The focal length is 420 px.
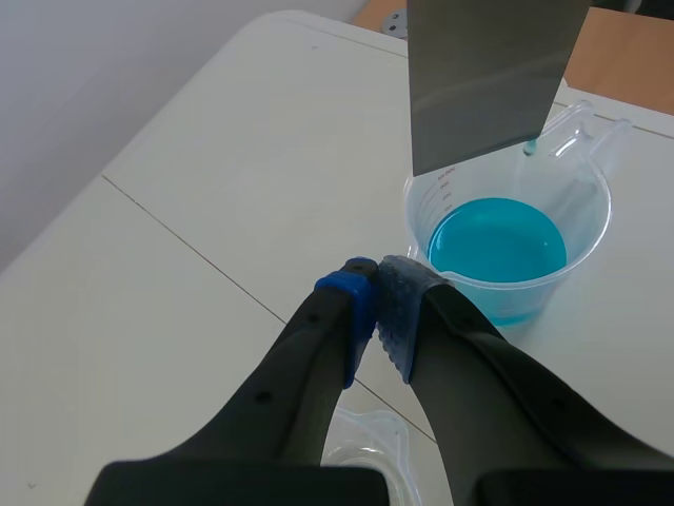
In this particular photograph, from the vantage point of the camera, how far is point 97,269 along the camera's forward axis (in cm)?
37.4

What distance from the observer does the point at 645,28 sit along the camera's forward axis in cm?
59.9

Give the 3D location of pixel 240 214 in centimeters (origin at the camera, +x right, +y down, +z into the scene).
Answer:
(-8.5, -4.0, 35.4)

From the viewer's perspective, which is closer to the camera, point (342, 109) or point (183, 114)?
point (342, 109)

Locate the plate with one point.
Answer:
(486, 79)

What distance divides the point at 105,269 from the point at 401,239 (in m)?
0.267

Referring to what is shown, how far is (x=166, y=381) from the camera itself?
0.997ft

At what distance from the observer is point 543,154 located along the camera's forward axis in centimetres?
21.9

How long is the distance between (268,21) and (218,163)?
0.200 m

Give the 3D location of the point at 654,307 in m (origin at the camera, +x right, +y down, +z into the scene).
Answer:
(0.179, 0.026, 0.234)

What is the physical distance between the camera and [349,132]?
0.361 metres

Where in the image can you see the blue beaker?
[510,253]

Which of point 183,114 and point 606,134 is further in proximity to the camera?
point 183,114

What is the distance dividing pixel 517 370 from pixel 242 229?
0.978 feet

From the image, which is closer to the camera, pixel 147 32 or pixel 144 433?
pixel 144 433

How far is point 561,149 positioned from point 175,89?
550 mm

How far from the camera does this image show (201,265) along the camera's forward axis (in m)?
0.342

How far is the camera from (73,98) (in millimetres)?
499

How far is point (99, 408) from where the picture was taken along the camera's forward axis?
31.0 centimetres
